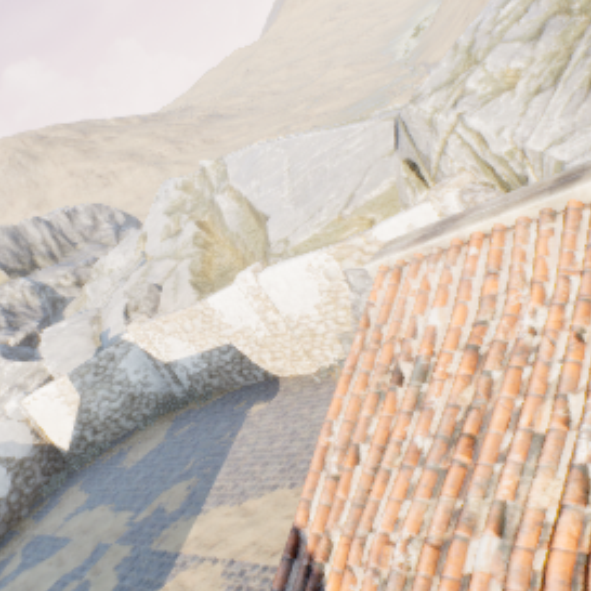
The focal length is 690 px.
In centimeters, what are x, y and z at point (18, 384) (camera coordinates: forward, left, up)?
(2836, 1197, -383)

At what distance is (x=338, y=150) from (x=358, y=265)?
6743mm

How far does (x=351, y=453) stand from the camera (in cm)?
485

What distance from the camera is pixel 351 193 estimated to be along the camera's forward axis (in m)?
19.4

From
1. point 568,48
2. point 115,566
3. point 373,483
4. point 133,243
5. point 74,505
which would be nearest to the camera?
point 373,483

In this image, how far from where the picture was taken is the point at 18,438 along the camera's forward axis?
77.2ft

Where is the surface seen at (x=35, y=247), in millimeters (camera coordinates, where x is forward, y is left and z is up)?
(45309, 17768, 3179)

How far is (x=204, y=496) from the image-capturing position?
51.2ft

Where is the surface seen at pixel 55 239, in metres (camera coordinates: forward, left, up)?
(47.07, 17.03, 3.89)

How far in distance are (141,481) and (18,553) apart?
472 centimetres

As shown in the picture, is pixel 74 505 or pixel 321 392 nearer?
pixel 321 392

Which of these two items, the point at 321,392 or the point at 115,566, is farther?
the point at 321,392

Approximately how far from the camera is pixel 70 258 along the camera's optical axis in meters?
45.0

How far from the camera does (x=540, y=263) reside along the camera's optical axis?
471cm

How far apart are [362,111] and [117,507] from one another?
5968 centimetres

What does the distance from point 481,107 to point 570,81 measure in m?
1.87

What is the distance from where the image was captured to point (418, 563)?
386 centimetres

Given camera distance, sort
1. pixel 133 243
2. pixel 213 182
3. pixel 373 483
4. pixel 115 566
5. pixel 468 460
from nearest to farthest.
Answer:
pixel 468 460
pixel 373 483
pixel 115 566
pixel 213 182
pixel 133 243

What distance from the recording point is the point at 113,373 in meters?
23.6

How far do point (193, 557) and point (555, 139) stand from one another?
1000cm

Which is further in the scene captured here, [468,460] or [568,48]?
[568,48]

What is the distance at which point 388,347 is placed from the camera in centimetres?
533

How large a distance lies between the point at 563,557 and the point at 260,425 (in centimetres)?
1443
